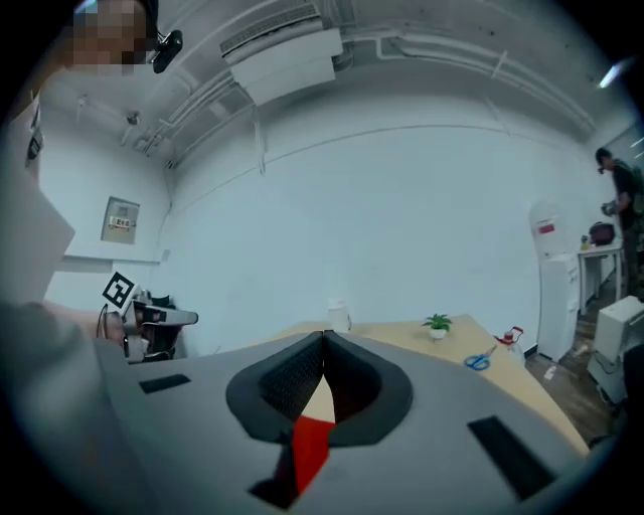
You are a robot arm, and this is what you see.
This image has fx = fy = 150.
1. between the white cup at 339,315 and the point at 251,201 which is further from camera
The point at 251,201
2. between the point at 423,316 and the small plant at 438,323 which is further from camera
The point at 423,316
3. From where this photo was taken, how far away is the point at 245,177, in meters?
1.269 meters
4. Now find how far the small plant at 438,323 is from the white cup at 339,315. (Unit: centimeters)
38.2 centimeters
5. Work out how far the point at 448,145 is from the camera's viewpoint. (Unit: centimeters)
85.7 centimeters
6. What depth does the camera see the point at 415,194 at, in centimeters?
91.7 centimeters
